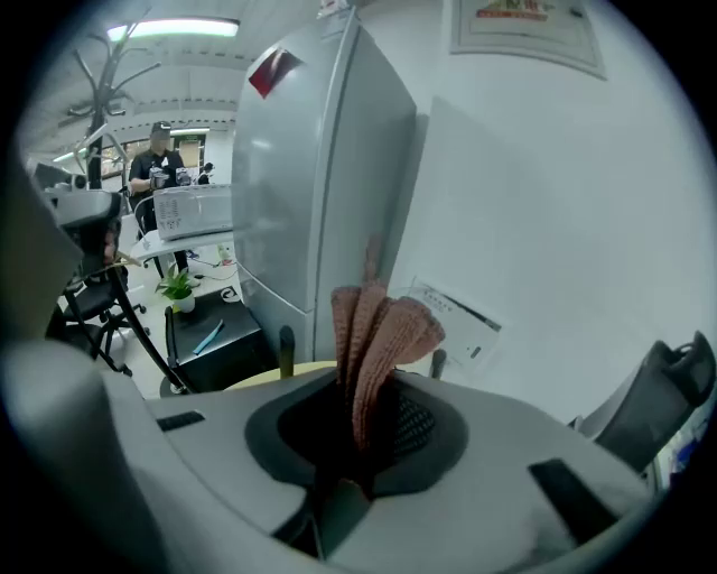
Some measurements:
1. which one closer to camera, the cloth at 378,333 or the surface at 368,194?
The cloth at 378,333 is the nearer one.
2. the surface at 314,232 or the surface at 363,259 nearer to camera
the surface at 314,232
3. Give the 3D distance separating the cloth at 378,333 and the surface at 363,259. Report lengths in inches.
I'd say 24.1 in.
4. Tell me which of the surface at 233,278 and the surface at 425,202 sits nearer to the lens.
The nearer one is the surface at 425,202.
5. The surface at 454,294 vs the surface at 269,346: is the first one farther from the camera? Answer yes or no.
no
6. Taking depth into account, what's the distance between the surface at 368,194 and the surface at 425,202 in inches?
Approximately 7.2 in.
